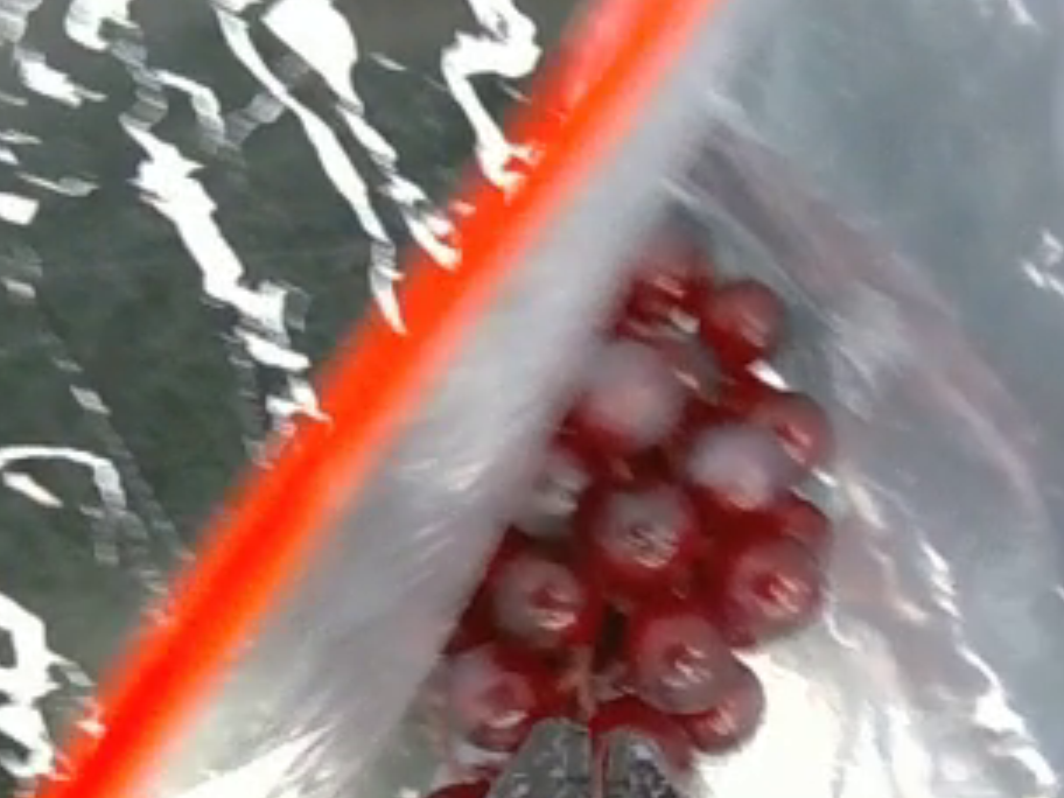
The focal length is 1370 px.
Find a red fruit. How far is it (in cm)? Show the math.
Pixel: (743, 316)
Edge pixels: (711, 289), (773, 351)
Span in pixels = √((773 - 711)² + (351 - 289)²) = 88 px
Actual span ≈ 1.9 cm
Depth = focal length × actual span / span in pixels = 1370 × 1.9 / 88 = 29.6 cm
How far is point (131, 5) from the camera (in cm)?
31.0
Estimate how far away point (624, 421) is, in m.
0.28
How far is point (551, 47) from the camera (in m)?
0.32
